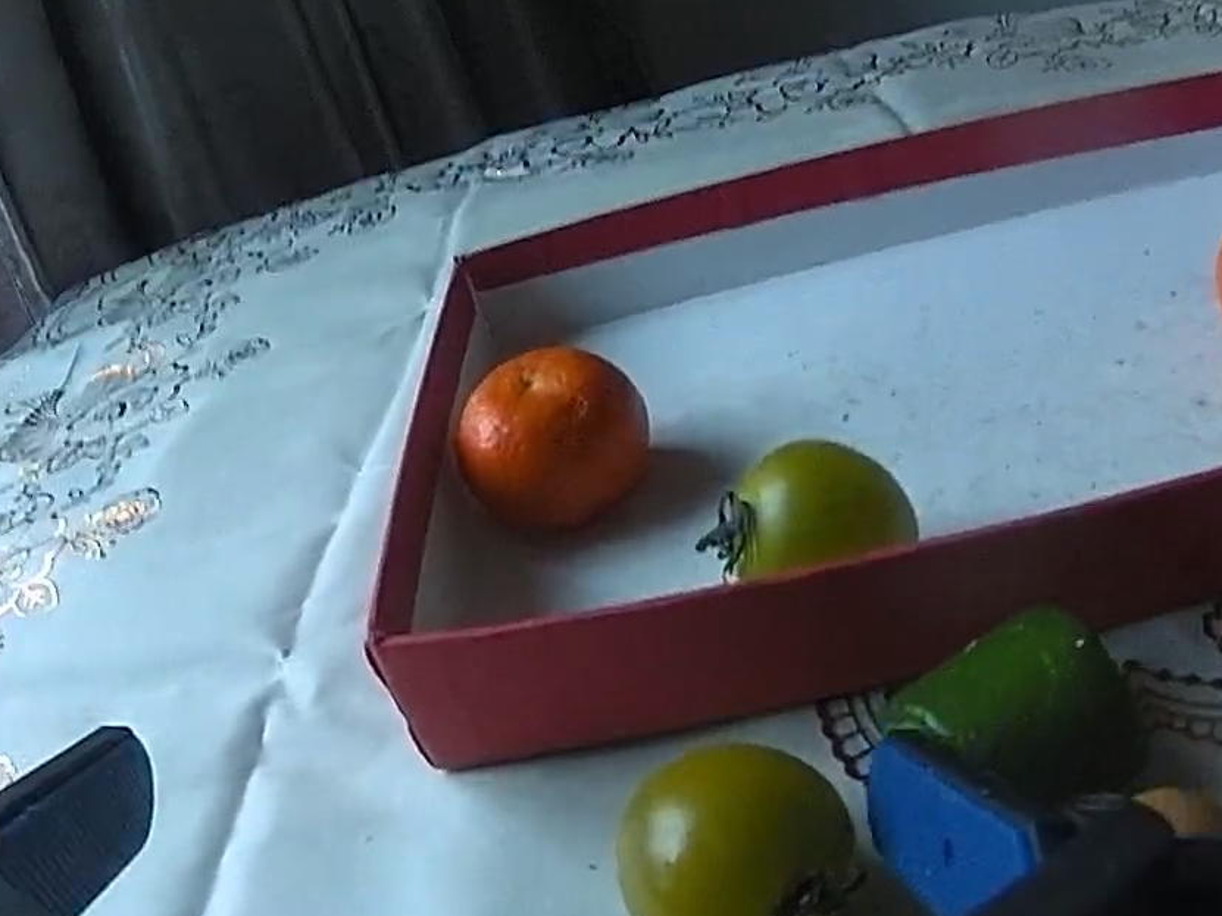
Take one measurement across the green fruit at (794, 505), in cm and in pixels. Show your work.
Real size ≈ 3.4 cm
Edge pixels: (717, 525), (895, 480)
Size in pixels = √((895 − 717)² + (525 − 480)²) = 184 px
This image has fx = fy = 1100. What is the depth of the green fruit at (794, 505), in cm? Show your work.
Distance = focal length × real size ÷ size in pixels = 1100 × 3.4 ÷ 184 = 20.3 cm
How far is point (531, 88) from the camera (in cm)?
115.1
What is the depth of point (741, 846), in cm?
14.0
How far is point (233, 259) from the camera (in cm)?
56.2
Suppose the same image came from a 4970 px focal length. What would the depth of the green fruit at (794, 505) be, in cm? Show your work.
Distance = focal length × real size ÷ size in pixels = 4970 × 3.4 ÷ 184 = 91.8 cm
